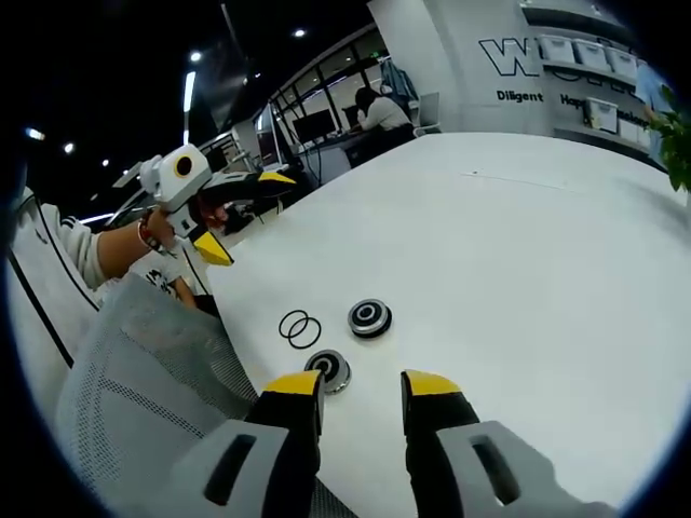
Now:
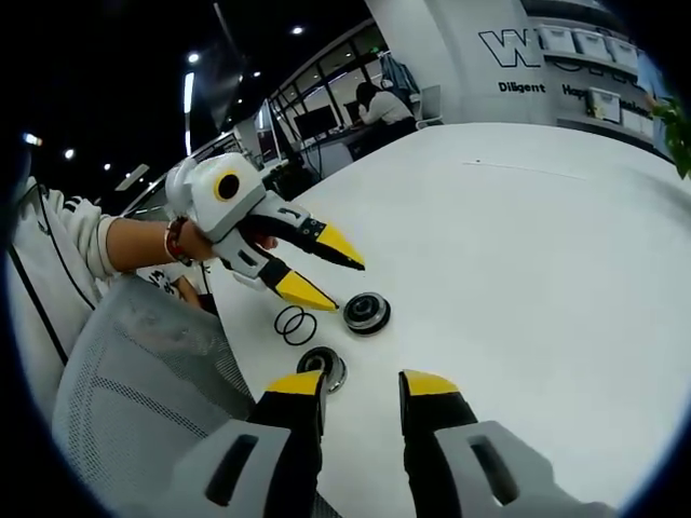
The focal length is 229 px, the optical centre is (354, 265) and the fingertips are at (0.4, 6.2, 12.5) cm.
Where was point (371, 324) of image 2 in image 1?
[374, 329]
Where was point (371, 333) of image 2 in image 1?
[374, 337]
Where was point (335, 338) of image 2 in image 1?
[339, 342]
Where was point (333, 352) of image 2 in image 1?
[338, 354]
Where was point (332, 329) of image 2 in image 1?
[336, 333]
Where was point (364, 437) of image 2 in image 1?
[368, 436]
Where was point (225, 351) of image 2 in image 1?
[222, 352]
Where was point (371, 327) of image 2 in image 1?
[374, 332]
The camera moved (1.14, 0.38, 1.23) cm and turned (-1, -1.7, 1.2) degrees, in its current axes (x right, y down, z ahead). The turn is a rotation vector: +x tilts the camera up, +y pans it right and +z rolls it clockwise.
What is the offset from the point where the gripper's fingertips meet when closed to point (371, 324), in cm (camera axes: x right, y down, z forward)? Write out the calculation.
Same point in image 1: (374, 329)
Lens distortion: small
With the camera's turn undone = (374, 329) rotated by (1, 1.7, -1.2) degrees = (382, 324)
Disparity in x = 382 - 371 = 11 px
Pixels from centre = 382 - 354 = 28 px
Depth = (focal length × move right - pixels from centre × move ahead) / disparity = (229 × 1.14 - 28 × 1.23) / 11 = (261.06 - 34.44) / 11 = 226.62 / 11 = 20.6 cm
Right of the camera = (x - centre x) × depth / focal length = (371 - 354) × 20.6 / 229 = 1.5 cm
Down from the camera = (y - centre y) × depth / focal length = (324 - 265) × 20.6 / 229 = 5.3 cm
From the fingertips = (right, down, depth) - fingertips = (1.5, 5.3, 20.6) - (0.4, 6.2, 12.5) = (1.1, -0.9, 8.1) cm
If I closed now, would that point be between the fingertips? no
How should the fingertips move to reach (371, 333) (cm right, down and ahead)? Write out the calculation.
Same point in image 1: (374, 337)
Lens distortion: small
With the camera's turn undone = (374, 337) rotated by (1, 1.7, -1.2) degrees = (382, 332)
Disparity in x = 382 - 371 = 11 px
Pixels from centre = 382 - 354 = 28 px
Depth = (focal length × move right - pixels from centre × move ahead) / disparity = (229 × 1.14 - 28 × 1.23) / 11 = (261.06 - 34.44) / 11 = 226.62 / 11 = 20.6 cm
Right of the camera ≈ 1.6 cm
Down from the camera ≈ 6.3 cm
From the fingertips = (right, down, depth) - fingertips = (1.6, 6.3, 20.6) - (0.4, 6.2, 12.5) = (1.2, 0.1, 8.1) cm
If I closed now, would that point be between the fingertips? no
